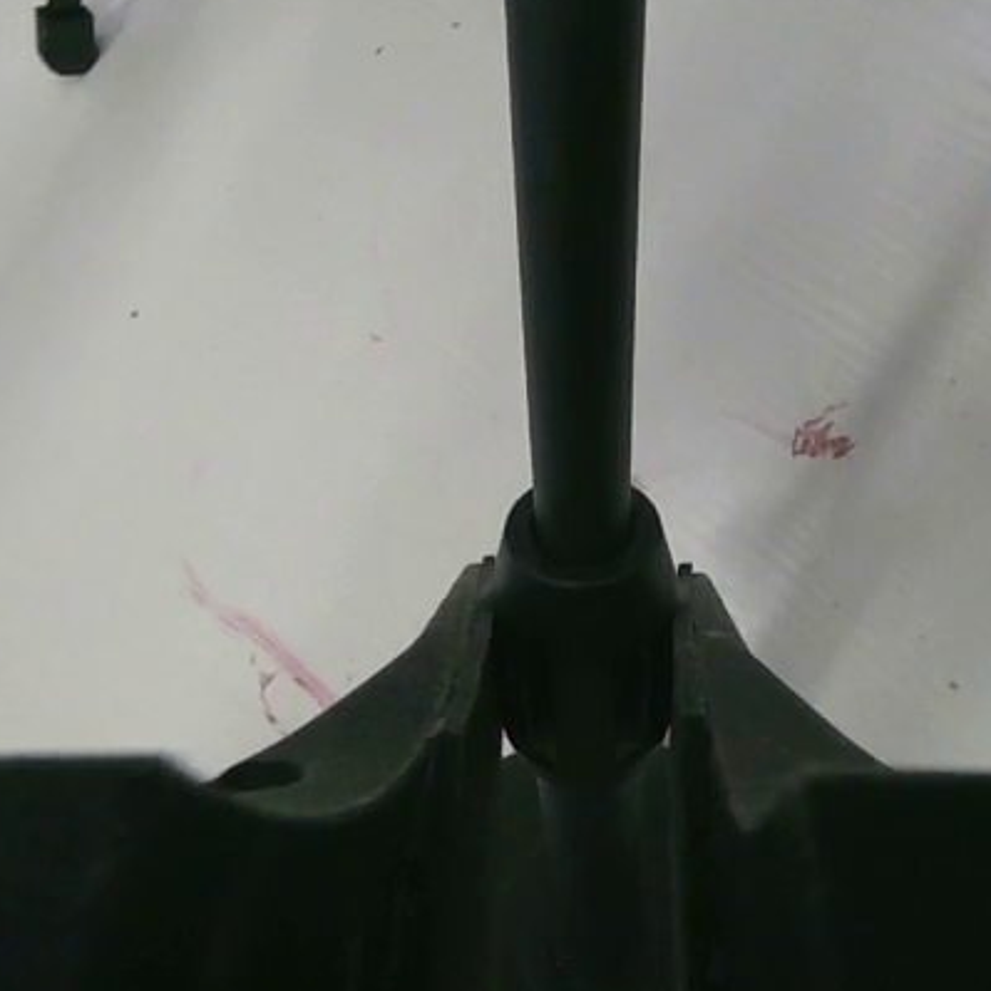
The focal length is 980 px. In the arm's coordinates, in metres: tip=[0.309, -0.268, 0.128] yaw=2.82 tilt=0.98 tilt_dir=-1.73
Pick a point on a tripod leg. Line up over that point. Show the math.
Tripod leg: at (65, 26)
Going straight down, the gripper lands at: (717, 578)
Error right in the image ≈ -0.198 m
Error up in the image ≈ 0.169 m
Image right, in the arm's axes = (cos(yaw), sin(yaw)) = (cos(2.82), sin(2.82)) = (-0.949, 0.316)
Image up, in the arm's axes = (-sin(yaw), cos(yaw)) = (-0.316, -0.949)
Move = error right × image right + error up × image up = -0.198 × (-0.949, 0.316) + 0.169 × (-0.316, -0.949) = (0.134, -0.223) m
Goal = tip + move = (0.309, -0.268) + (0.134, -0.223) = (0.443, -0.491) m
Length of the move = √(0.134² + (-0.223)²) = 0.260 m
Lined up to begin with (within 0.02 m)? 0.260 ≥ 0.02, so no
